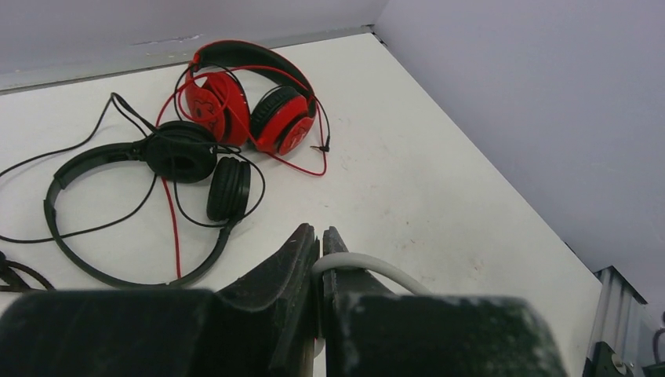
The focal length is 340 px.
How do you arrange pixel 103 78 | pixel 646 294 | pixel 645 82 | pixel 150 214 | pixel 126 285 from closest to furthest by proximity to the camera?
pixel 126 285 < pixel 150 214 < pixel 103 78 < pixel 645 82 < pixel 646 294

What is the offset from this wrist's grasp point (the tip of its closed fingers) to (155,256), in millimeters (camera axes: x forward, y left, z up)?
(177, 164, -45)

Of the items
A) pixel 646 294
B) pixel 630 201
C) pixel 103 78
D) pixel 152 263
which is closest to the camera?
pixel 152 263

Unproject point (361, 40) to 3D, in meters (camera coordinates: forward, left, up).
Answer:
(0.720, -0.065, 0.324)

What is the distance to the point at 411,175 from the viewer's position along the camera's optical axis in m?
0.562

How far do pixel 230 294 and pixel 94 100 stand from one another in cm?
41.5

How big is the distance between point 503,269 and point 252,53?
513 millimetres

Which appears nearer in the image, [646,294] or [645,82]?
[645,82]

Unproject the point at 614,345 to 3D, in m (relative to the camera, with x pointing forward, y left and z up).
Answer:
(0.570, -0.483, -0.259)

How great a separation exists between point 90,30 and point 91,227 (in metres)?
0.232

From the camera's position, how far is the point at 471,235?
0.553 m

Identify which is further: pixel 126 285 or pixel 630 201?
pixel 630 201

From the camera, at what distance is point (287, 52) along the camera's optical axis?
1.919ft

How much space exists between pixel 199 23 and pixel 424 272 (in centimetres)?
46.8

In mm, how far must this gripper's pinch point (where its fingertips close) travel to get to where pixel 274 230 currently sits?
258

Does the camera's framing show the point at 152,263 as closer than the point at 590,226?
Yes

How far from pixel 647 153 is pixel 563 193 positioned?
0.148 meters

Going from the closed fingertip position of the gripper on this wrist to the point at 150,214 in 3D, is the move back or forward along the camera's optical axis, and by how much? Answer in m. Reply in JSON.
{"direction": "forward", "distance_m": 0.195}

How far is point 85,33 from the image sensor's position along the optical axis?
1.248 feet

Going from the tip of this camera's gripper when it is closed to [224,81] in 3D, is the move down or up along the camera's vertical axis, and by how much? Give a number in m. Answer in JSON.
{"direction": "up", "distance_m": 0.136}

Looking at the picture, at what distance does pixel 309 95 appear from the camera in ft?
1.594

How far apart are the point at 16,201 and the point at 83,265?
8.8 centimetres

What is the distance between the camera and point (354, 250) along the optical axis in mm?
435

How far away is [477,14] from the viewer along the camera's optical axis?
0.668 m

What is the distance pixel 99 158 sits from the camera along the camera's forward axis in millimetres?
327

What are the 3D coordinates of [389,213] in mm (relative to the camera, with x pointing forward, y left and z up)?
(496, -86, -30)

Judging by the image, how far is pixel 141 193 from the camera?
0.350 metres
